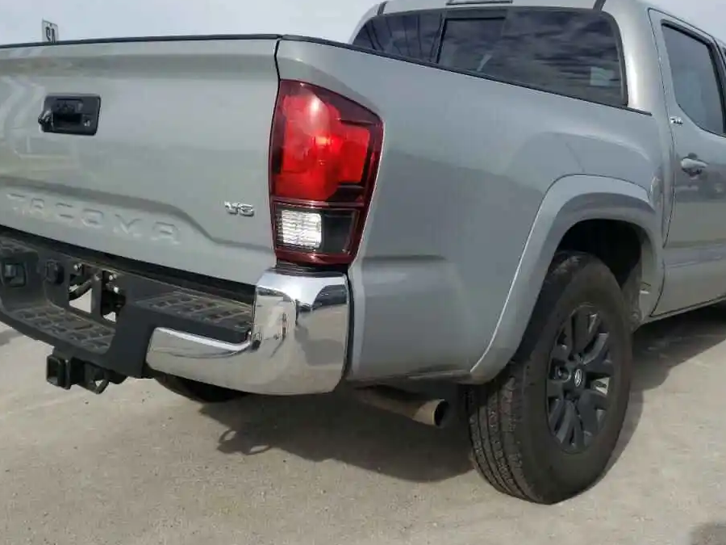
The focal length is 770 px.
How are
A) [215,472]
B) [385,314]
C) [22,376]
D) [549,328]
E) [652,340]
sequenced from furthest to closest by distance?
[652,340] > [22,376] > [215,472] > [549,328] > [385,314]

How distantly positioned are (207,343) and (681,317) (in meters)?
4.88

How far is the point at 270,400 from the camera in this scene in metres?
3.88

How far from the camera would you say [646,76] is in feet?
10.8

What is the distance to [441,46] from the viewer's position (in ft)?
12.5

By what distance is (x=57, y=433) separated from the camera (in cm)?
349

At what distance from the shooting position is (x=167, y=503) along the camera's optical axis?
2846mm

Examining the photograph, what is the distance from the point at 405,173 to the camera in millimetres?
1988

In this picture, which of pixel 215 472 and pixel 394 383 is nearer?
pixel 394 383

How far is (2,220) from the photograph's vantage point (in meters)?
2.92

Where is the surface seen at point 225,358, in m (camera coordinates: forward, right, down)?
(1.99, -0.35, 0.22)

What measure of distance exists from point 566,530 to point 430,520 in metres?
0.46

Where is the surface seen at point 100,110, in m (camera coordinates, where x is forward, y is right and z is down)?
(2.37, -0.80, -0.50)

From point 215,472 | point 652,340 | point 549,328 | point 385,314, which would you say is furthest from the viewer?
point 652,340

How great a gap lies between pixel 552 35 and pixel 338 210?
2048mm

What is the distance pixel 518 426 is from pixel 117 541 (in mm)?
1355

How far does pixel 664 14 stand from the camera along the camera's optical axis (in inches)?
141

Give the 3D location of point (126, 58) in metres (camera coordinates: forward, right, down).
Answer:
(2.27, -0.70, -0.63)

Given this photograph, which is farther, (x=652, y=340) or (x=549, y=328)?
(x=652, y=340)

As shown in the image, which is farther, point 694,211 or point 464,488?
point 694,211

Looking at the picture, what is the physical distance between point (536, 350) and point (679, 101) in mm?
1688

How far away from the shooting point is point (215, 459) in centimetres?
322

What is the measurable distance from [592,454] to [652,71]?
1.67 m
